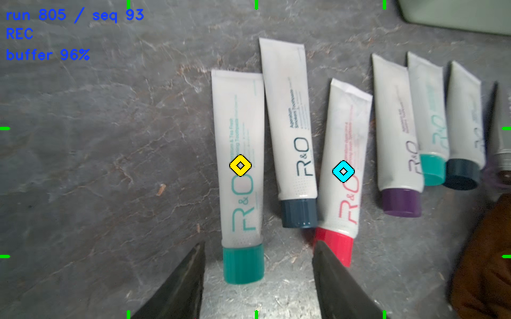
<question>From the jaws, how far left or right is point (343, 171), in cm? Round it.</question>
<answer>7 cm right.</answer>
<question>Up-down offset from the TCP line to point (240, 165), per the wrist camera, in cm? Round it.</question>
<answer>2 cm up.</answer>
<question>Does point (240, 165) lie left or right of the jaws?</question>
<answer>Left.</answer>
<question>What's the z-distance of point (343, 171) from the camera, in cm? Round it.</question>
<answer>15 cm.</answer>
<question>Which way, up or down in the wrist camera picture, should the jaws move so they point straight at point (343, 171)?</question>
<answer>Up.</answer>
